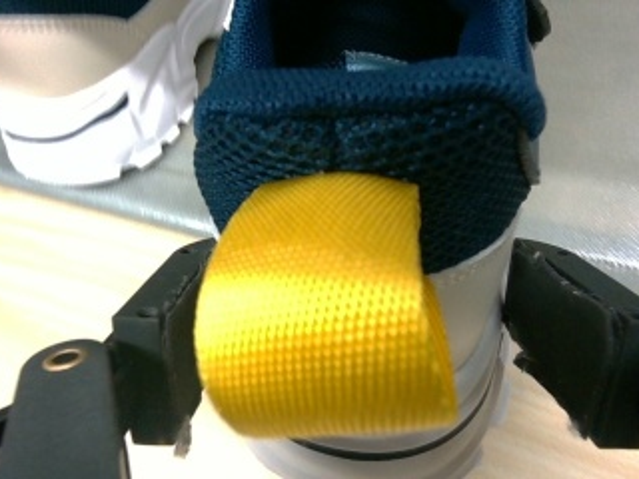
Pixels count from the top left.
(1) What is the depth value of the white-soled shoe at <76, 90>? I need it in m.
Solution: 0.173m
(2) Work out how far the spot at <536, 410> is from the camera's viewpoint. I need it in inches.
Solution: 5.3in
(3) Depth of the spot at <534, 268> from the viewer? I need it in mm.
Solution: 85mm
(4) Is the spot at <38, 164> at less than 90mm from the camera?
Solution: No
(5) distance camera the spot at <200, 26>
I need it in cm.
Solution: 21.6cm
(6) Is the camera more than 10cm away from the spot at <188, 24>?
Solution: Yes
